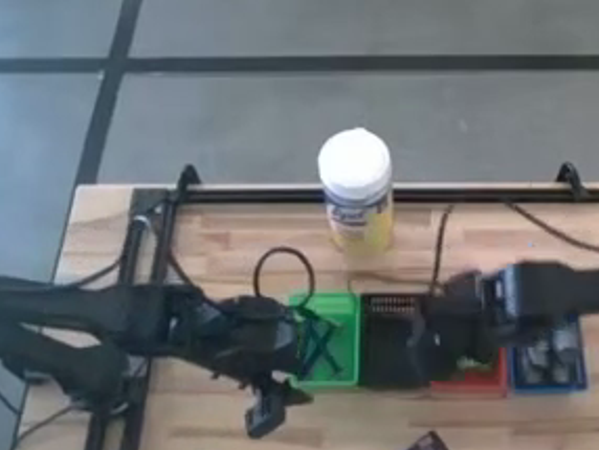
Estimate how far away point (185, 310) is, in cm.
73.6
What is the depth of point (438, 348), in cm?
83.1
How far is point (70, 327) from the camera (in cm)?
71.4
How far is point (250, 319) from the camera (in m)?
0.725
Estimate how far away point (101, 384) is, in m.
0.901
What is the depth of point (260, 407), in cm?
79.4
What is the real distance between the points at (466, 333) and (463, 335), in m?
0.003
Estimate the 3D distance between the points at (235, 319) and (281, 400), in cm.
13.4
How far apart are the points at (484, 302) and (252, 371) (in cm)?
29.8
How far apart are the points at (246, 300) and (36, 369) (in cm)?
33.6
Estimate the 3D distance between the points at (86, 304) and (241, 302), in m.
0.162
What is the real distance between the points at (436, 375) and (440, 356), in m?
0.024
